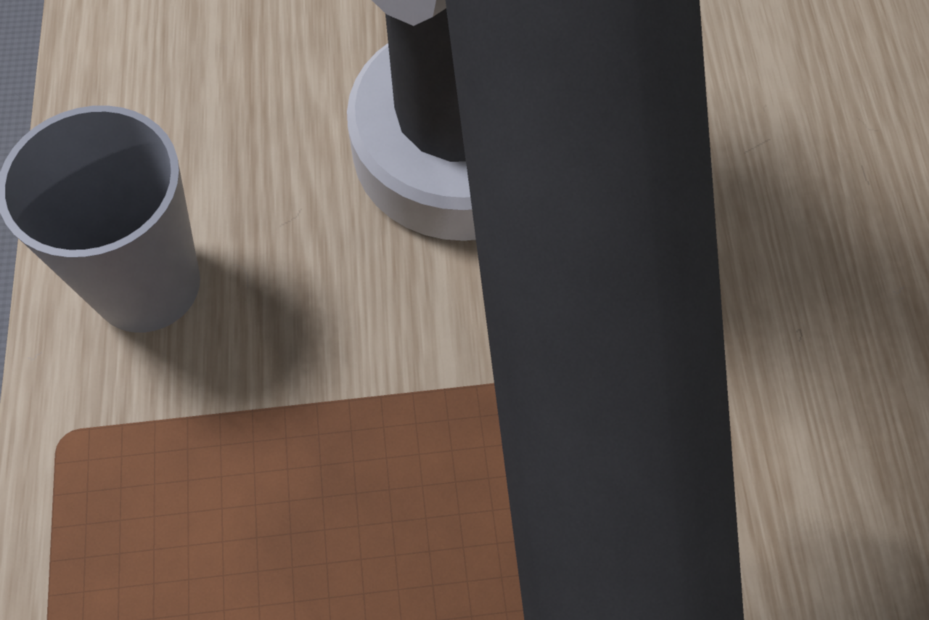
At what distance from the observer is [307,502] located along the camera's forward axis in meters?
0.466

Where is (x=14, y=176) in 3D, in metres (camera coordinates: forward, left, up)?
(0.440, 0.177, 0.052)

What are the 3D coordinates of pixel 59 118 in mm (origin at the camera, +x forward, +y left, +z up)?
(446, 162, 76)

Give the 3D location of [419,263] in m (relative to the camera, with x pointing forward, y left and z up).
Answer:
(0.517, 0.021, 0.021)

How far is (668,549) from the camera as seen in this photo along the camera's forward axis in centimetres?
28.7

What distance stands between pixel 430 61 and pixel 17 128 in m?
1.273

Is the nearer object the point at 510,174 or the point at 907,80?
the point at 510,174

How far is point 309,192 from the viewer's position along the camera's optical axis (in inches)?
21.04

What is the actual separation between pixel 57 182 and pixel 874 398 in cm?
36.1

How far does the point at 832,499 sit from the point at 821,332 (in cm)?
7.7

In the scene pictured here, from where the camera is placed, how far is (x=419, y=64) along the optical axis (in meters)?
0.447

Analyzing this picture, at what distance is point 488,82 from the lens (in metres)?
0.266

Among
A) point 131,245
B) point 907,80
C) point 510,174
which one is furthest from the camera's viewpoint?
point 907,80

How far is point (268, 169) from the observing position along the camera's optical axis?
0.540 m

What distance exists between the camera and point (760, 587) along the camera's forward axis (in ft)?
1.475

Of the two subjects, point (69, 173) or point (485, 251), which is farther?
point (69, 173)

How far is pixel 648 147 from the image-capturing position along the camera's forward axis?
0.261 meters

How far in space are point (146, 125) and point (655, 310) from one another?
0.256 meters

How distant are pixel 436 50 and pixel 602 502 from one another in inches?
8.57

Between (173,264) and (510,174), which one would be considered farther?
(173,264)

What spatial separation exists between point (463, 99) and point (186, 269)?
0.235 meters

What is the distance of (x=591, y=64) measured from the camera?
25.5 cm

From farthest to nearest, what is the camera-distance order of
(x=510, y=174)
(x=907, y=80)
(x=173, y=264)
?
(x=907, y=80)
(x=173, y=264)
(x=510, y=174)
